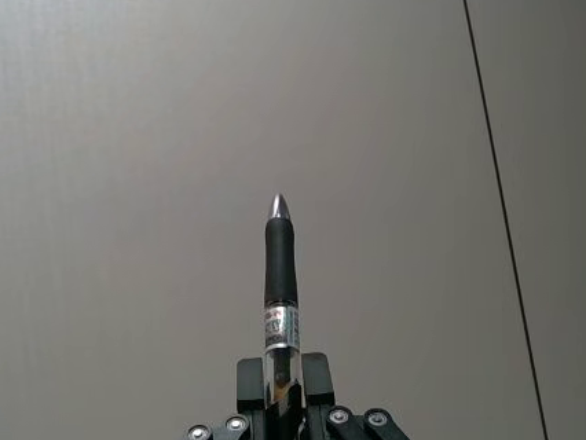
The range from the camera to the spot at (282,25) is 436 mm.
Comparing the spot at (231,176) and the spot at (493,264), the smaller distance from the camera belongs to the spot at (231,176).
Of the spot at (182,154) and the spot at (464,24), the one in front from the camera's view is the spot at (182,154).
